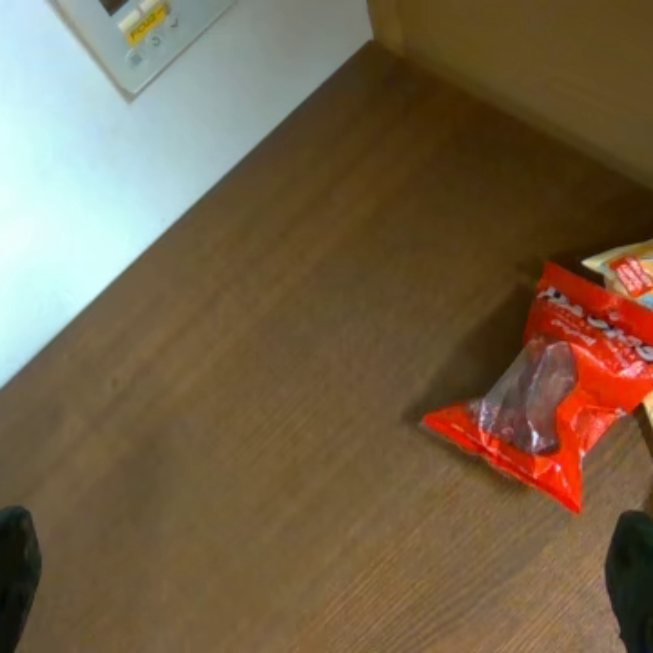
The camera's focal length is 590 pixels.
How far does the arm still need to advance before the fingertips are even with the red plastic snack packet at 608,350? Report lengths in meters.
approximately 0.250 m
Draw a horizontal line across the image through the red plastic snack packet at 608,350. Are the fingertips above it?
no
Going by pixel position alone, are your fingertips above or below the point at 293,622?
above
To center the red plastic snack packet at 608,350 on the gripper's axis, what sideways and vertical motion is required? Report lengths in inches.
right 6.9 in, down 3.6 in
